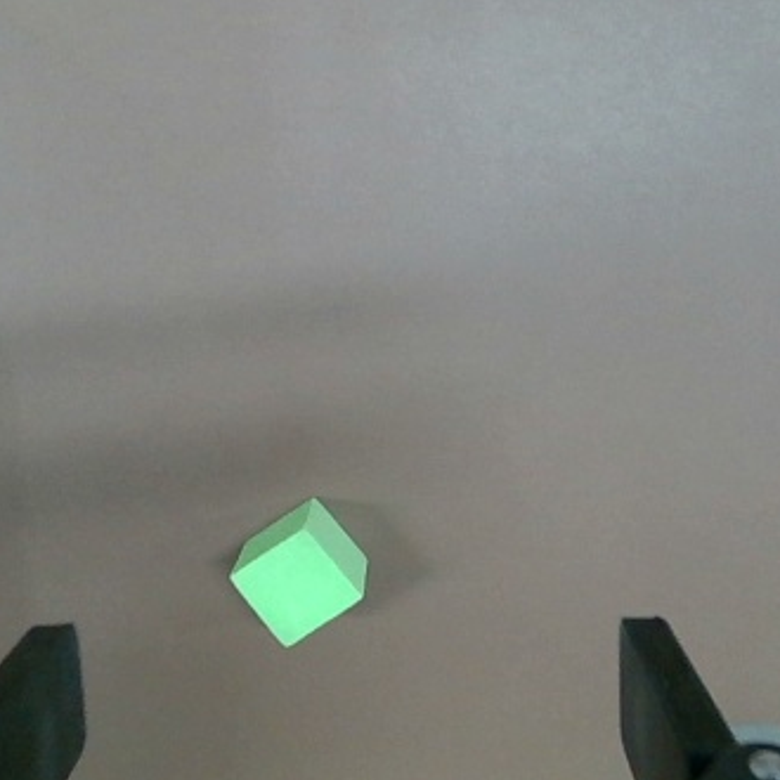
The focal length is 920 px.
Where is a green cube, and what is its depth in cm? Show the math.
Location: (301, 573)
Edge pixels: (254, 607), (348, 536)
Size in the image = √((348 - 254)² + (607 - 536)²) = 118 px
Actual size ≈ 7.5 cm
Distance from the camera = focal length × actual size / size in the image = 920 × 7.5 / 118 = 58.5 cm
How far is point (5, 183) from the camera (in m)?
0.599
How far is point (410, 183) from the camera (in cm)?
59.5
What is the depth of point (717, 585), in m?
0.626
